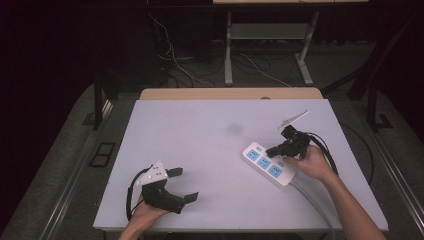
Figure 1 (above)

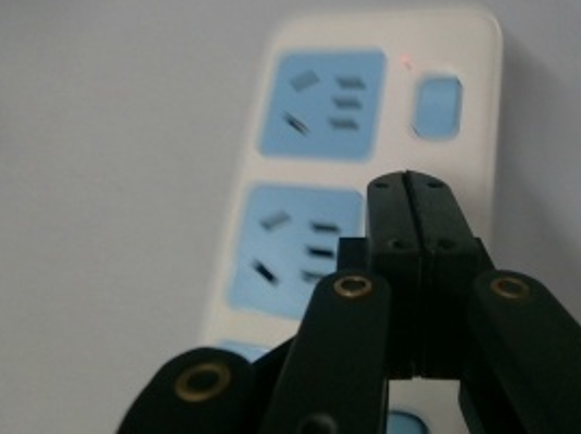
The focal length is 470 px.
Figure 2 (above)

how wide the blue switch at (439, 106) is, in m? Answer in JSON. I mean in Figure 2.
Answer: {"answer_m": 0.012}
